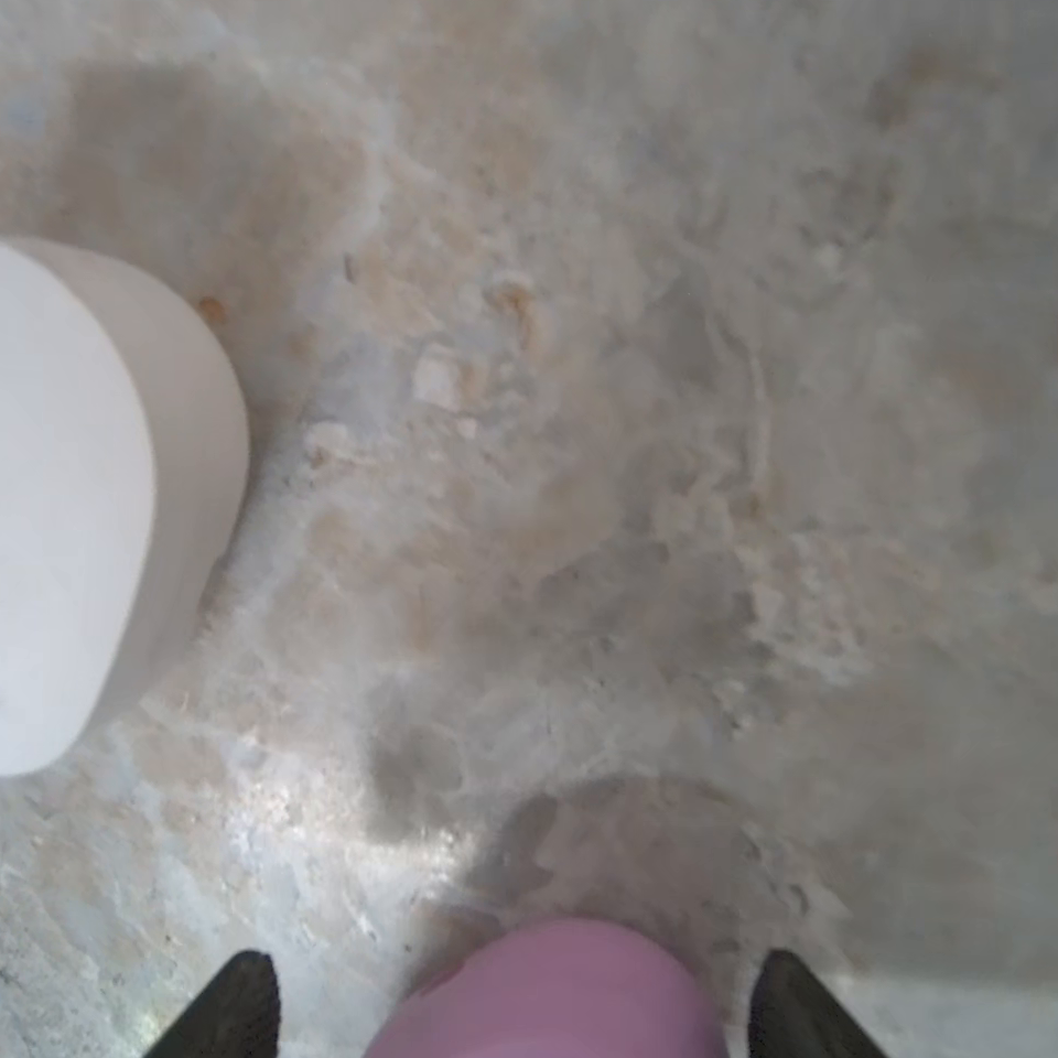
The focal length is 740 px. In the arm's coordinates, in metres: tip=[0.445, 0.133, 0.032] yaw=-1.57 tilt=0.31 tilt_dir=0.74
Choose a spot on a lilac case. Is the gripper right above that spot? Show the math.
Lilac case: pixel (543, 1051)
Where the gripper would land: (508, 985)
Error right in the picture ≈ 0.006 m
Error up in the picture ≈ 0.004 m
Picture right, in the arm's axes = (cos(yaw), sin(yaw)) = (cos(-1.57), sin(-1.57)) = (0.001, -1.000)
Picture up, in the arm's axes = (-sin(yaw), cos(yaw)) = (1.000, 0.001)
Move = error right × picture right + error up × picture up = 0.006 × (0.001, -1.000) + 0.004 × (1.000, 0.001) = (0.004, -0.006) m
Goal = tip + move = (0.445, 0.133) + (0.004, -0.006) = (0.449, 0.127) m
Distance to move = √(0.004² + (-0.006)²) = 0.007 m
Lined up (within 0.02 m)? 0.007 < 0.02, so yes
